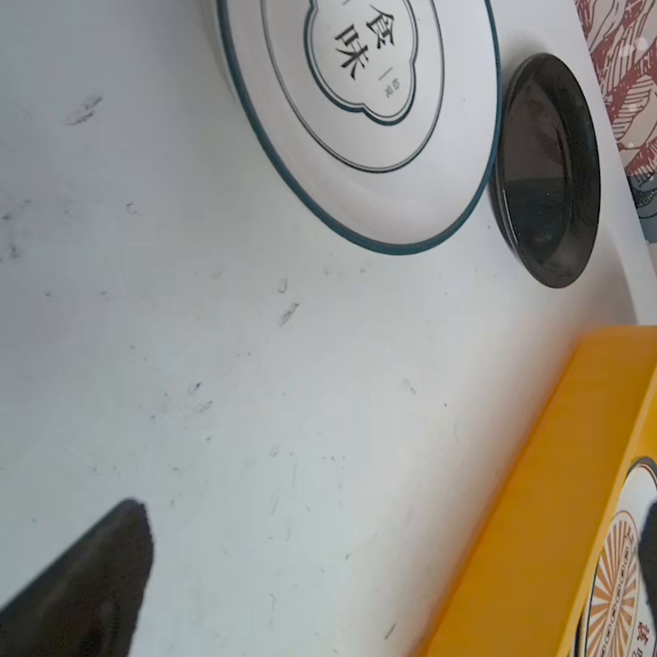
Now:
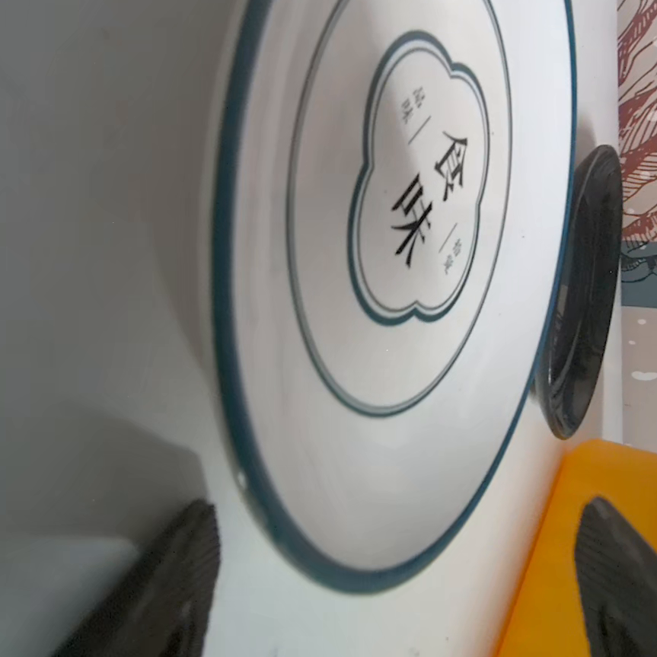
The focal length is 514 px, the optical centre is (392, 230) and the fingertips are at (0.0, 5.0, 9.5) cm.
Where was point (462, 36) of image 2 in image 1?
out of view
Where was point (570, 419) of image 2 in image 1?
[555, 269]
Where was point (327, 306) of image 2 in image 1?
[294, 75]
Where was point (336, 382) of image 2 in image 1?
[307, 125]
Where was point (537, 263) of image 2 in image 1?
[477, 119]
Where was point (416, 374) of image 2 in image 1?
[375, 154]
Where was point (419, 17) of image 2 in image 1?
out of view
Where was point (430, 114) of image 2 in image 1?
out of view
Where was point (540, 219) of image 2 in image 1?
[475, 88]
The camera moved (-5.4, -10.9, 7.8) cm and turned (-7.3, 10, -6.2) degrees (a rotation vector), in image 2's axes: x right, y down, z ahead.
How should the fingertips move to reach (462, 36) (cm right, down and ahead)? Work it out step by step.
Same point in image 1: out of view, so can't triangulate
Depth ≈ 15.5 cm
Right of the camera ≈ 2.1 cm
Down from the camera ≈ -5.5 cm
Offset = (right, down, depth) - fingertips = (2.1, -5.5, 15.5) - (0.0, 5.0, 9.5) = (2.1, -10.5, 6.0) cm
Between the fingers? no
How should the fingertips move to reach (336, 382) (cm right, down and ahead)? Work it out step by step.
Same point in image 1: (307, 125)
Lens distortion: small
With the camera's turn undone = (307, 125) rotated by (7.3, -10, 6.2) degrees = (223, 34)
Shift in y = 34 - 382 = -348 px
Pixels from centre = 34 - 230 = -196 px
Depth = (focal length * move down - pixels from centre * move ahead) / shift = (514 * (-10.9) - (-196) * 7.8) / (-348) = (-5602.6 - (-1528.8)) / (-348) = -4073.8 / (-348) = 11.7 cm
Right of the camera ≈ -1.3 cm
Down from the camera ≈ 3.2 cm
Offset = (right, down, depth) - fingertips = (-1.3, 3.2, 11.7) - (0.0, 5.0, 9.5) = (-1.3, -1.8, 2.2) cm
Between the fingers? no
